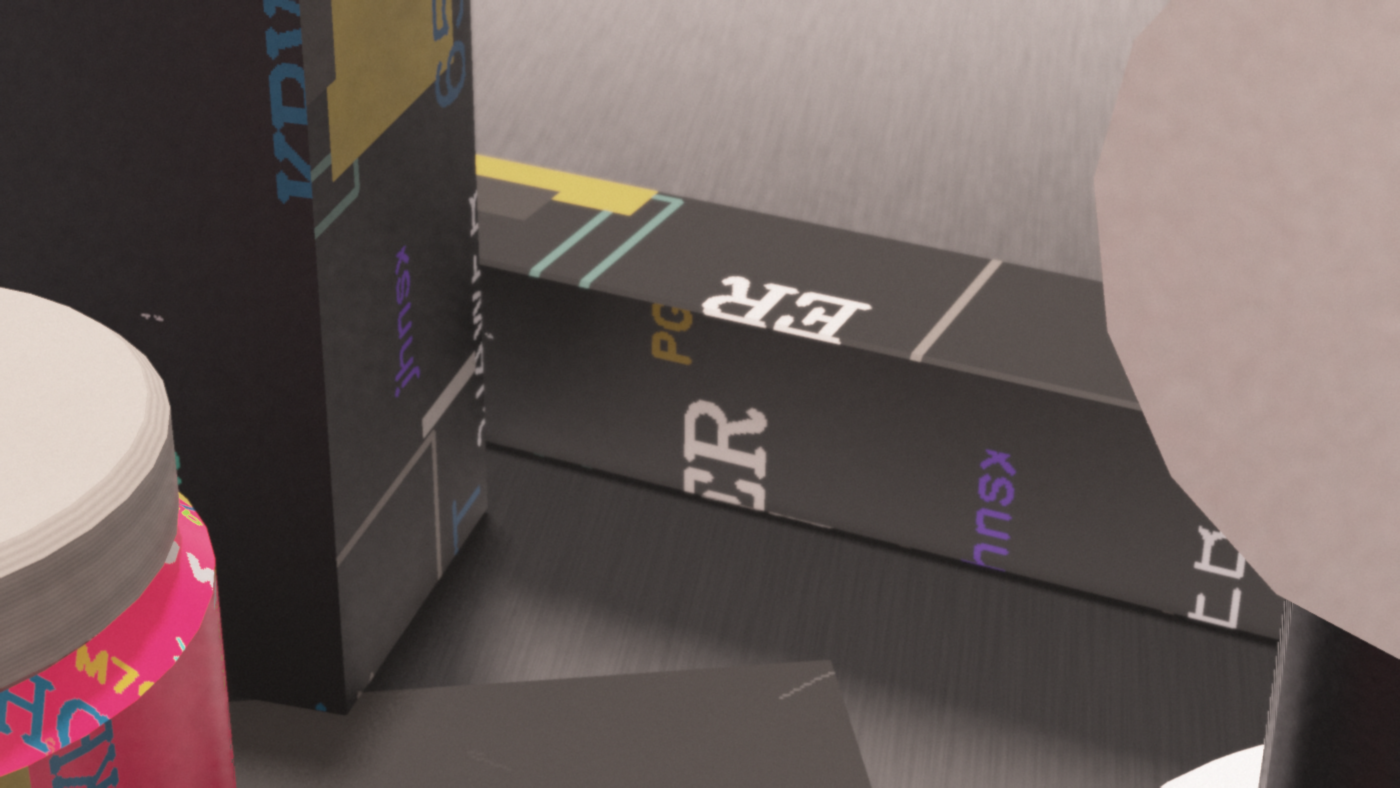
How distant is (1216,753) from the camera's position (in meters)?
0.386

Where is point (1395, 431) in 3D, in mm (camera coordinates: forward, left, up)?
(231, -64, -3)

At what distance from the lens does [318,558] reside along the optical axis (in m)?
0.377

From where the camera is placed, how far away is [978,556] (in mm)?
430

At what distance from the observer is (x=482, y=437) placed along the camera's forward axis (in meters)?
0.437

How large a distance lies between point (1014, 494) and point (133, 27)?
16.5cm

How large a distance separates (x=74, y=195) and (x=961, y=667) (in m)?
0.156

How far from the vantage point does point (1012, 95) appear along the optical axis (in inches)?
24.44

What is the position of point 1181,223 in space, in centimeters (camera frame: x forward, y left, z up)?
(24.4, -4.6, 1.6)

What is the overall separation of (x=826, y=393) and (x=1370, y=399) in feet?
0.657

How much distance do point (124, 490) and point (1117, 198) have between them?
0.100 meters

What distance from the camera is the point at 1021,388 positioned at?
412 millimetres

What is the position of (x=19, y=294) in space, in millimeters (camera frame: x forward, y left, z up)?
(267, 72, 10)

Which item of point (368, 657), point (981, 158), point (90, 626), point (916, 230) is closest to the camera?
point (90, 626)

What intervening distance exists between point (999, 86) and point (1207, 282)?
389mm

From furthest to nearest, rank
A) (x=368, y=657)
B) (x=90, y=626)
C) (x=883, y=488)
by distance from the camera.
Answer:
(x=883, y=488)
(x=368, y=657)
(x=90, y=626)

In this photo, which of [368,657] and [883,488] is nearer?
[368,657]

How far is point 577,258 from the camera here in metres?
0.449

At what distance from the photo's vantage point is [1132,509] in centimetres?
41.3

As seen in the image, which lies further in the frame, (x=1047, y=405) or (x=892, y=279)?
(x=892, y=279)

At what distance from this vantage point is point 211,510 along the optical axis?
378mm

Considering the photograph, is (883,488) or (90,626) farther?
(883,488)

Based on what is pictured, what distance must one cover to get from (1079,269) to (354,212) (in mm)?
214
